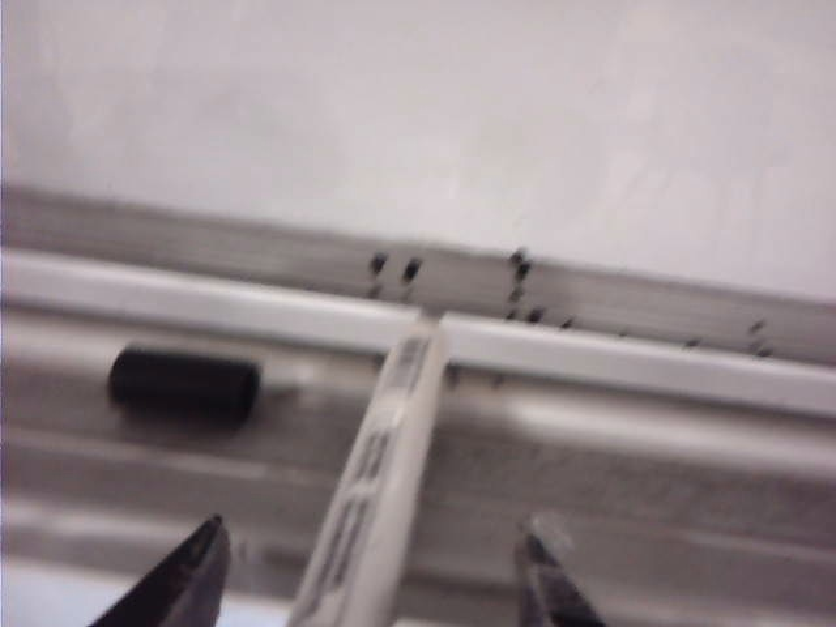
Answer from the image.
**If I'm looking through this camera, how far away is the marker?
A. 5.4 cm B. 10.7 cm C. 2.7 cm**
B

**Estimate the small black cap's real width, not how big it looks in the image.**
1.7 cm

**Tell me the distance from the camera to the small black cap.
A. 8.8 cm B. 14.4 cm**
B

